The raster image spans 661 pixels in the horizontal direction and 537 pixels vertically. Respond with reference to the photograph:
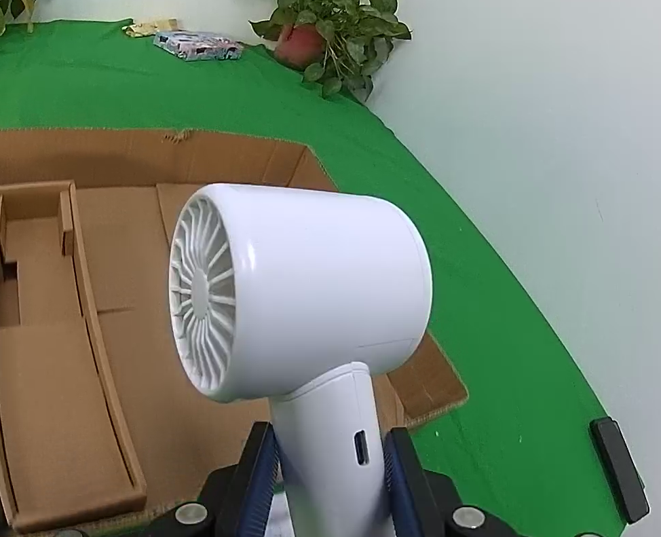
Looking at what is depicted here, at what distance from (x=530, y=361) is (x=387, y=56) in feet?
2.647

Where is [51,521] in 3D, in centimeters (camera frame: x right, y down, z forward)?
(-13.0, 11.0, 13.4)

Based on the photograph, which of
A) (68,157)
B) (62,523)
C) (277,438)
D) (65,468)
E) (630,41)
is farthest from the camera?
(630,41)

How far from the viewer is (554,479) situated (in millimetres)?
387

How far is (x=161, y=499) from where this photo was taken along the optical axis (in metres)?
0.219

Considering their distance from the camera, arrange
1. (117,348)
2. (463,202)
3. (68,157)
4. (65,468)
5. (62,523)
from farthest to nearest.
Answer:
(463,202), (68,157), (117,348), (65,468), (62,523)

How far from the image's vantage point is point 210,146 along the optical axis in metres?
0.422

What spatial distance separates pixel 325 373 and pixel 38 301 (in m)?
0.247

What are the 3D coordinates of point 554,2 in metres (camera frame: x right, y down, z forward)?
(0.414, -0.523, 0.592)

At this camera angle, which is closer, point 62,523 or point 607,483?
point 62,523

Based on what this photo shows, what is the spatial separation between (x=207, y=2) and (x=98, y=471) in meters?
1.108

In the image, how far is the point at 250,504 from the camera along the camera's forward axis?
0.255 ft

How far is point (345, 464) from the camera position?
0.093m

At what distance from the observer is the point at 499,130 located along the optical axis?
28.65 inches

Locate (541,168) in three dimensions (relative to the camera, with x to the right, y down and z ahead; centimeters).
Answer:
(36.9, -18.7, 66.1)

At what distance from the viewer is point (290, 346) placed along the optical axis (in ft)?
0.292

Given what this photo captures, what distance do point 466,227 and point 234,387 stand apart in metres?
0.711

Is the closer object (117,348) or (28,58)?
(117,348)

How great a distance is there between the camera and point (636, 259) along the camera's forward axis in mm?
524

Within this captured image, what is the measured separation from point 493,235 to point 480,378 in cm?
37.6

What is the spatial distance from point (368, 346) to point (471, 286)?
52.8 centimetres

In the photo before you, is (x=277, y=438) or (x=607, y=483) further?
(x=607, y=483)

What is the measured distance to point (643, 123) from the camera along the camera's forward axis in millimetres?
499
